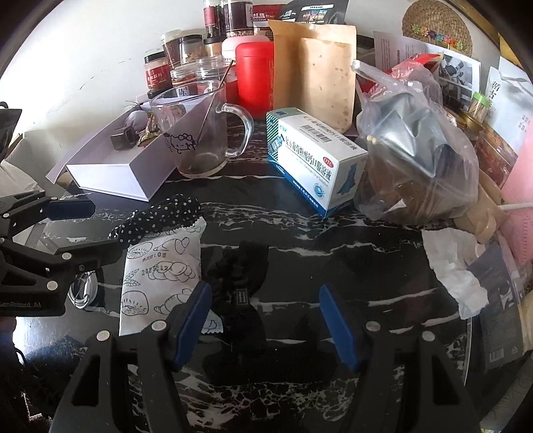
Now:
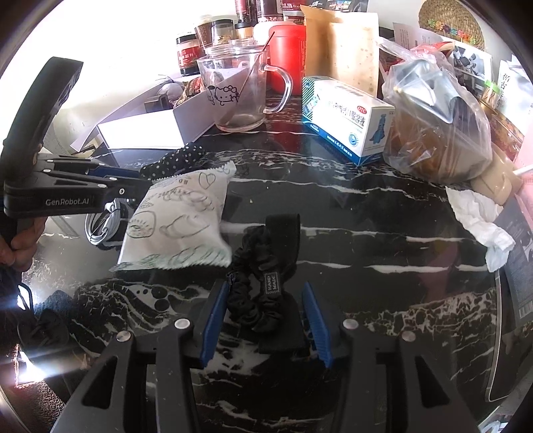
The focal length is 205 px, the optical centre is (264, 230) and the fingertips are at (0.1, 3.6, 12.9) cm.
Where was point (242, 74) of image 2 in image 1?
[200, 114]
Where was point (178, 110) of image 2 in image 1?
[134, 162]
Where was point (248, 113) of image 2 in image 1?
[211, 152]
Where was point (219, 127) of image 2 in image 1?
[180, 172]
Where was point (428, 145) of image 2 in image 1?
[404, 194]
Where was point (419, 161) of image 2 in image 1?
[392, 209]
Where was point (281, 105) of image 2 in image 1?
[243, 146]
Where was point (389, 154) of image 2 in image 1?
[359, 201]
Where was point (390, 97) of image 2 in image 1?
[364, 138]
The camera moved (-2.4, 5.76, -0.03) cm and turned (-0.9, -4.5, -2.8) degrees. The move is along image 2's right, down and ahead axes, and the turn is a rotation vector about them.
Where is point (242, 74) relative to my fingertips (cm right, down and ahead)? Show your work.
Match in image 1: (200, 114)
Lens distortion: too large to triangulate
Estimated depth ≈ 18.0 cm
Right of the camera ≈ -2.4 cm
Down from the camera ≈ -17.5 cm
From the fingertips = (right, down, depth) − fingertips = (-2.4, -17.5, 18.0) − (0.1, 3.6, 12.9) = (-2.5, -21.1, 5.1) cm
Would closing now pinch that exact spot? no
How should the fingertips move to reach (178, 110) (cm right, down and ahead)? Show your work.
Match in image 1: (134, 162)
Lens distortion: too large to triangulate
Estimated depth ≈ 20.1 cm
Right of the camera ≈ -10.3 cm
Down from the camera ≈ -14.5 cm
From the fingertips = (right, down, depth) − fingertips = (-10.3, -14.5, 20.1) − (0.1, 3.6, 12.9) = (-10.4, -18.1, 7.2) cm
Would closing now pinch that exact spot? no
